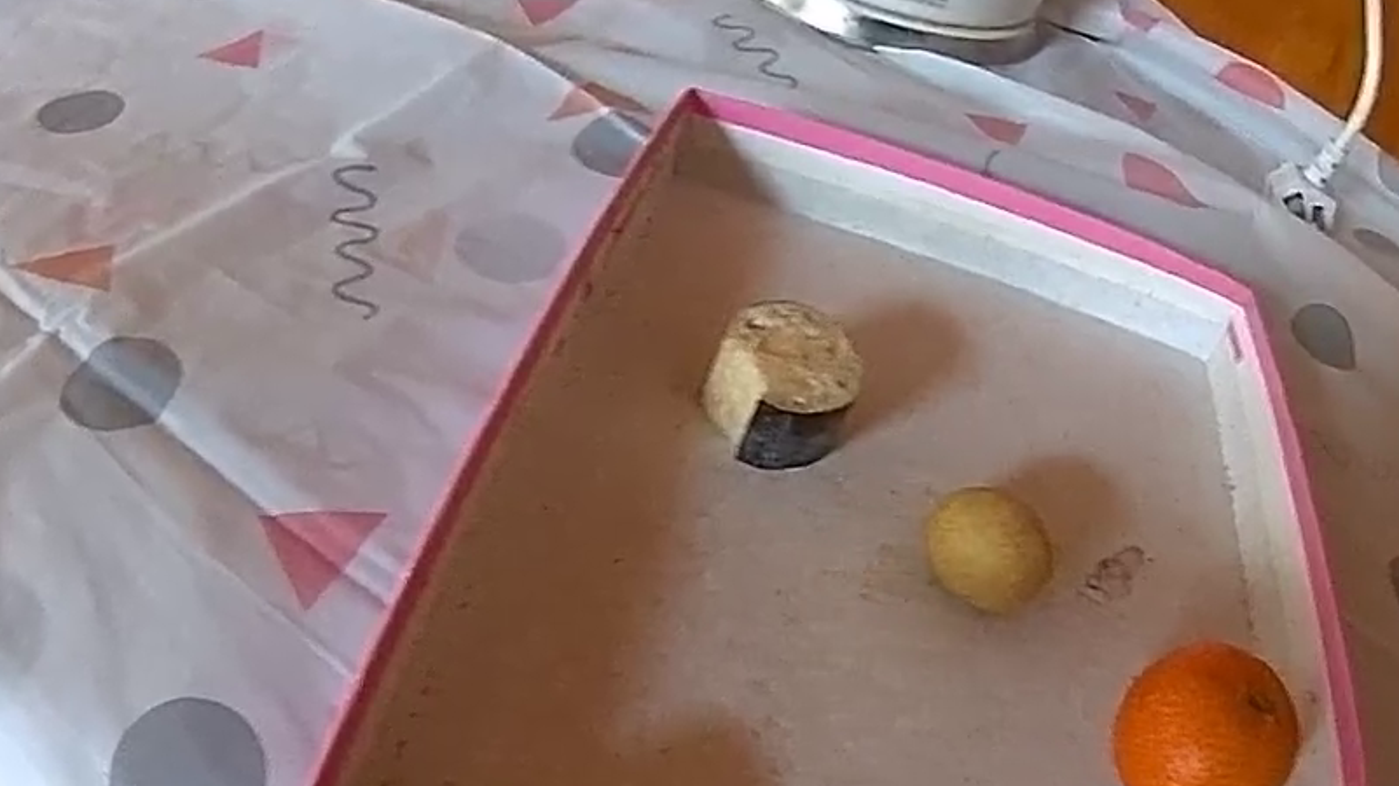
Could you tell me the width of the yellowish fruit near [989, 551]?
0.028 metres

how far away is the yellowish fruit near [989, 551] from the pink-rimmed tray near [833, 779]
0.058 metres

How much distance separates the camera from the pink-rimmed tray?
0.196 metres

